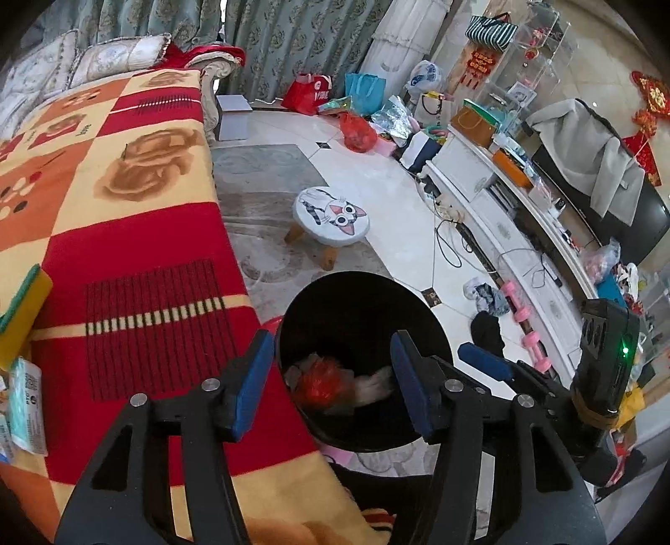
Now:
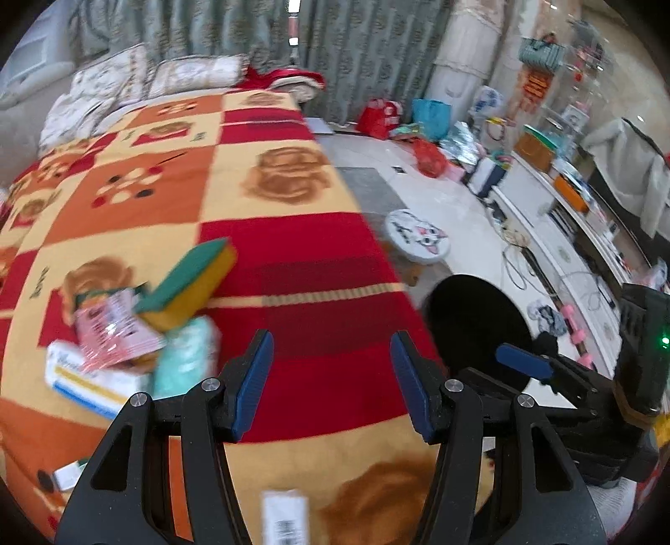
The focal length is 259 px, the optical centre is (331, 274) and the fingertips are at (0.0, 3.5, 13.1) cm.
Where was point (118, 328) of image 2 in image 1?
out of view
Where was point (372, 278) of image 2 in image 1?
[207, 290]
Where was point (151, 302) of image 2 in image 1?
out of view
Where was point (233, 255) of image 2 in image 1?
[48, 282]
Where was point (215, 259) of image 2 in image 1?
[29, 291]
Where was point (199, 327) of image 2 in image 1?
[20, 368]
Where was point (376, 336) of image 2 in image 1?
[200, 366]
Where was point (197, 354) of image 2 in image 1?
[21, 397]
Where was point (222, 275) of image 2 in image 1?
[38, 307]
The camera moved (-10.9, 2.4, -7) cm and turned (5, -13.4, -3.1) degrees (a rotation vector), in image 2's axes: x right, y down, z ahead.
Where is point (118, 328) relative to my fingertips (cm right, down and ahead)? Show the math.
In image 1: out of view, so can't triangulate
Depth ≈ 14.9 cm
Right of the camera ≈ -16.8 cm
Down from the camera ≈ 4.3 cm
From the fingertips = (right, down, depth) - fingertips = (-16.8, 4.3, 14.9) - (0.0, 3.5, 13.1) = (-16.8, 0.8, 1.8) cm
Between the fingers? no
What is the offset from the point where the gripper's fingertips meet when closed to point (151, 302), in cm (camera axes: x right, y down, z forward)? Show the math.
In image 1: out of view, so can't triangulate
Depth ≈ 17.0 cm
Right of the camera ≈ -14.5 cm
Down from the camera ≈ 2.3 cm
From the fingertips = (right, down, depth) - fingertips = (-14.5, 2.3, 17.0) - (0.0, 3.5, 13.1) = (-14.5, -1.2, 3.9) cm
Between the fingers? no
